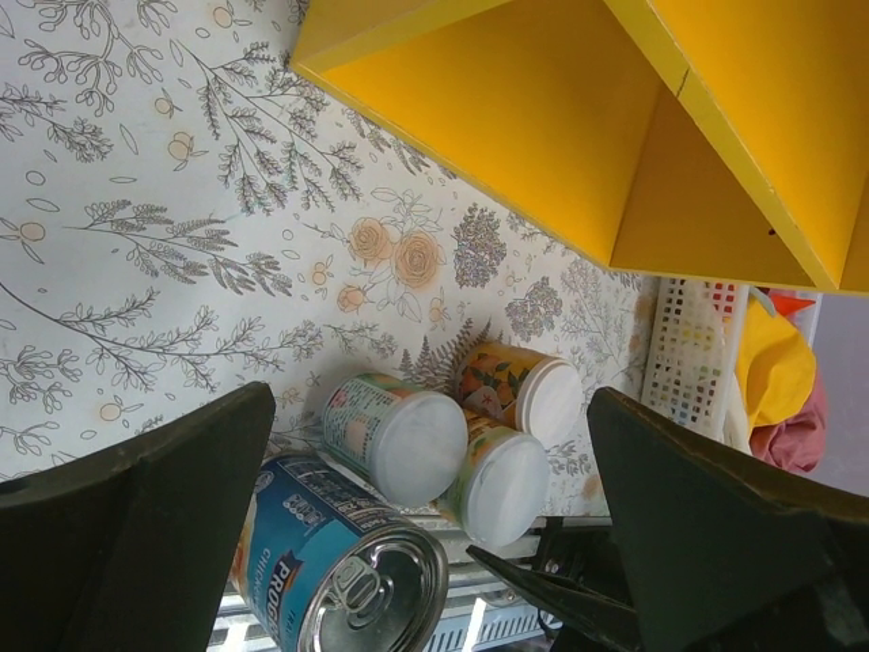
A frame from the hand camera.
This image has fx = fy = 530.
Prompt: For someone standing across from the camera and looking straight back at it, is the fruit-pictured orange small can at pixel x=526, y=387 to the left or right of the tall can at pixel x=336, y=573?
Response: left

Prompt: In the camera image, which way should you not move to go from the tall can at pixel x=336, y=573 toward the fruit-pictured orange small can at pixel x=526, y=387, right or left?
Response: left

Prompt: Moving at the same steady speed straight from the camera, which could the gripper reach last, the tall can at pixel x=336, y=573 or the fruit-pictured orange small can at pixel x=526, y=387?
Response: the fruit-pictured orange small can

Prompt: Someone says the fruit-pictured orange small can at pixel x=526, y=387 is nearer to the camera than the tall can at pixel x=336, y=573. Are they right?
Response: no

